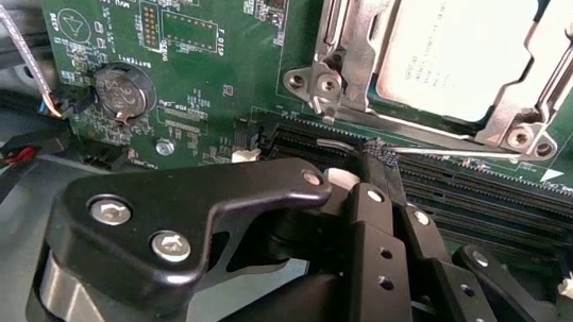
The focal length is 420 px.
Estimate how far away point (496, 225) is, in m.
0.178
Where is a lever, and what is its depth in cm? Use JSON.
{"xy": [452, 153], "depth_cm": 15.9}
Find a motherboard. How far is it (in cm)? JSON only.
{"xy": [214, 79], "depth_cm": 15.8}
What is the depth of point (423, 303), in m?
0.096
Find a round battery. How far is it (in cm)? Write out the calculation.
Pixel: (120, 91)
Edges: (110, 64), (138, 116)
Size in pixels = √((138 − 110)² + (116 − 64)²) = 59 px
Real size ≈ 2.2 cm
Depth = focal length × real size ÷ size in pixels = 420 × 2.2 ÷ 59 = 15.7 cm
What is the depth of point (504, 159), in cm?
16.0
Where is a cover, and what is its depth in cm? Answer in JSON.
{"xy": [367, 5], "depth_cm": 12.6}
